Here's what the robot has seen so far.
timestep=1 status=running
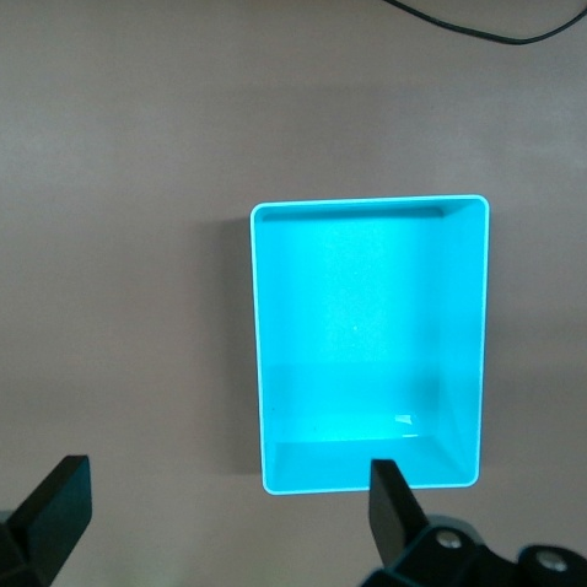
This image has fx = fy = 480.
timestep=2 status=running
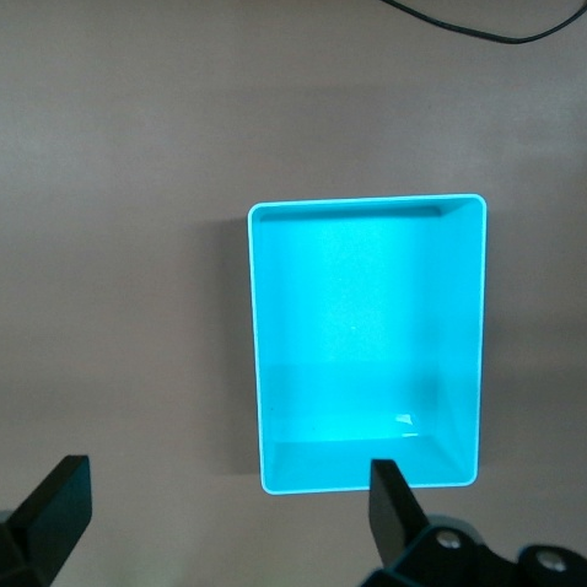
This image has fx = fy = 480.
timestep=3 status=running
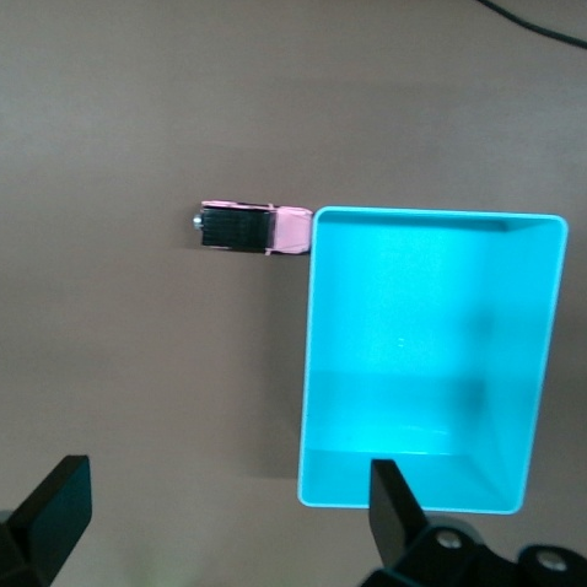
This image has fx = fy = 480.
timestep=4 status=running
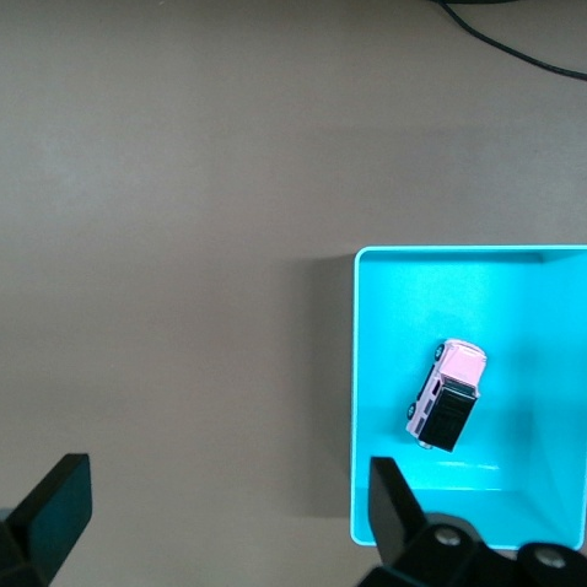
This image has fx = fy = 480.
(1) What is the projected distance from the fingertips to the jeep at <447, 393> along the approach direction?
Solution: Roughly 352 millimetres
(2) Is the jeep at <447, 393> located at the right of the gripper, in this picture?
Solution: Yes
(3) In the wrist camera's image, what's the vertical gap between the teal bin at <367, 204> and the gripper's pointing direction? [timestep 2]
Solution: Up: 114 millimetres
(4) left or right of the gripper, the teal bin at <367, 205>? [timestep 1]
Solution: Right
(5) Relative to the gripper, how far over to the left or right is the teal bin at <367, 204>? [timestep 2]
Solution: Right: 120 millimetres
